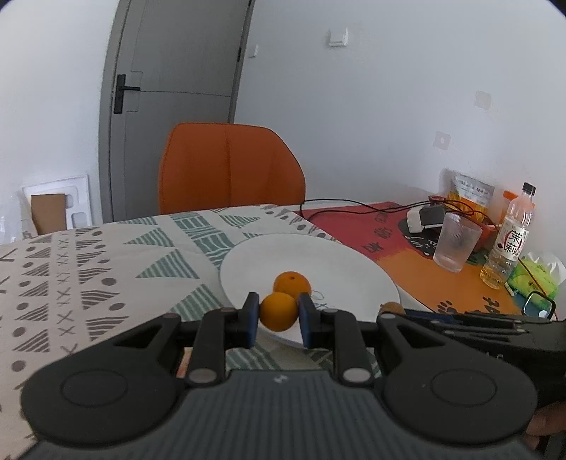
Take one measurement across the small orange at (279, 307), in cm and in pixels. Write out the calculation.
Physical span ≈ 2.0 cm
Edges: (269, 329), (287, 294)
Span in the image = sqrt((287 - 269)^2 + (329 - 294)^2) = 39 px
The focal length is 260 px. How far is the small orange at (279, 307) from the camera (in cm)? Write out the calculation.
Depth = focal length * physical span / span in the image = 260 * 2.0 / 39 = 13.3 cm
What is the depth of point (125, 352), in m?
0.06
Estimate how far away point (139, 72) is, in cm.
112.2
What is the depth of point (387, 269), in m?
0.41
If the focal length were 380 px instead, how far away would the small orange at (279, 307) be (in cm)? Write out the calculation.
Depth = focal length * physical span / span in the image = 380 * 2.0 / 39 = 19.5 cm
